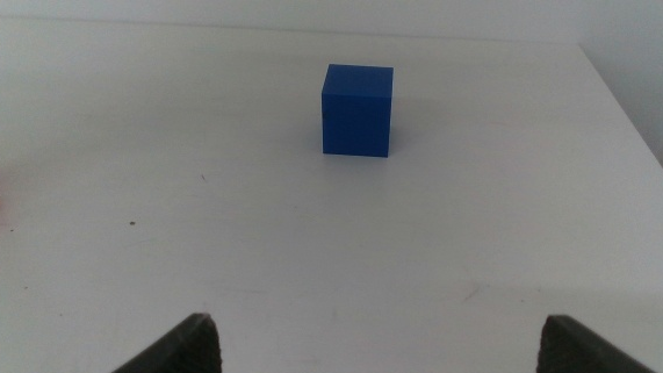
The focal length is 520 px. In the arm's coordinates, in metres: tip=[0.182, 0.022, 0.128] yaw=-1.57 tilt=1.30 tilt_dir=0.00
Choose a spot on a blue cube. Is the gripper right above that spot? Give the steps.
Blue cube: at (359, 109)
Where the gripper would land: below the image
Error right in the image ≈ -0.004 m
Error up in the image ≈ 0.276 m
Image right, in the arm's axes = (cos(yaw), sin(yaw)) = (cos(-1.57), sin(-1.57)) = (0.001, -1.000)
Image up, in the arm's axes = (-sin(yaw), cos(yaw)) = (1.000, 0.001)
Move = error right * image right + error up * image up = -0.004 * (0.001, -1.000) + 0.276 * (1.000, 0.001) = (0.276, 0.004) m
New position = tip + move = (0.182, 0.022) + (0.276, 0.004) = (0.458, 0.026) m
Distance to move = sqrt(0.276^2 + 0.004^2) = 0.276 m
Lined up (within 0.02 m)? 0.276 >= 0.02, so no
